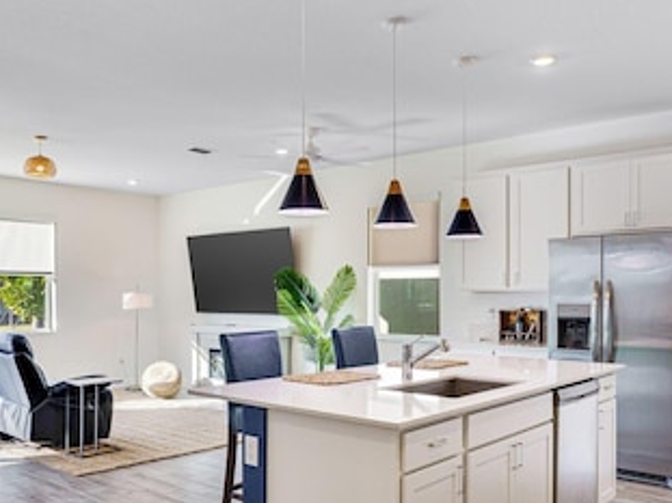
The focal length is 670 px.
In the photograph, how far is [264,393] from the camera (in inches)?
109

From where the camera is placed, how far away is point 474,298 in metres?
6.53

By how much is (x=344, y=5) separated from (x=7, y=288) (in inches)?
254

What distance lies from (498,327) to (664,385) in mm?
1709

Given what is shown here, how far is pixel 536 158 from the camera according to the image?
630 centimetres

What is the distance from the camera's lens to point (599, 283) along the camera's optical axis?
5077mm

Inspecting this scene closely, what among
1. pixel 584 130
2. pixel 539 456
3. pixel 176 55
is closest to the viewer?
pixel 539 456

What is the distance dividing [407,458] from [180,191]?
7.63 m

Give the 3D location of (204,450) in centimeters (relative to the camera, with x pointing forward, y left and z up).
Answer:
(559, 114, -171)

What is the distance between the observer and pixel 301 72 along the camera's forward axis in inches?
177

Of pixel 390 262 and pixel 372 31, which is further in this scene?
pixel 390 262

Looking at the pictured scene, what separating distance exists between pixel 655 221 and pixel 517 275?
1200 millimetres

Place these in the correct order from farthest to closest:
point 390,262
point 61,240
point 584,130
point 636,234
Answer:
point 61,240, point 390,262, point 584,130, point 636,234

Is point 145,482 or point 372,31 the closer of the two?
point 372,31

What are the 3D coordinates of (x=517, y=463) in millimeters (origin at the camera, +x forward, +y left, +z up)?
(3027, -810, -957)

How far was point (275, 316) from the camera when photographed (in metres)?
8.30

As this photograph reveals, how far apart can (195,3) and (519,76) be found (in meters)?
2.30

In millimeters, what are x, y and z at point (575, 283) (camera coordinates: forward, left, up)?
(5213, -1793, -258)

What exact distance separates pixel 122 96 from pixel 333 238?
135 inches

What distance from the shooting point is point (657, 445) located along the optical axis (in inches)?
188

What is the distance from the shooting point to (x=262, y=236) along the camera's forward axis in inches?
327

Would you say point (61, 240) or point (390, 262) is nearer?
point (390, 262)

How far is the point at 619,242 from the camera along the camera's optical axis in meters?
5.00
